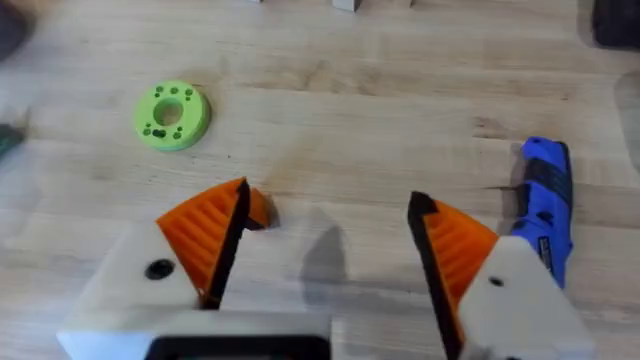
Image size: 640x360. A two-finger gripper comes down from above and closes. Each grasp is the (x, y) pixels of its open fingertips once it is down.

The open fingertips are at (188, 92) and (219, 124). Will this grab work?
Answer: No

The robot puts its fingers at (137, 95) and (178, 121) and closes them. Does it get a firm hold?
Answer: Yes

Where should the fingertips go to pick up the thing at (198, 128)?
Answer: [[142, 150], [174, 118]]

